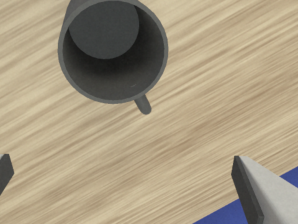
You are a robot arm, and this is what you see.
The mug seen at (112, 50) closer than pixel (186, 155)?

yes

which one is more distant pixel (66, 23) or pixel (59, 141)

pixel (59, 141)

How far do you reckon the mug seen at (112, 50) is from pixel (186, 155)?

roughly 0.174m

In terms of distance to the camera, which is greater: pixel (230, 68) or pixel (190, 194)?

pixel (190, 194)

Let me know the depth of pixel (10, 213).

roughly 0.366m

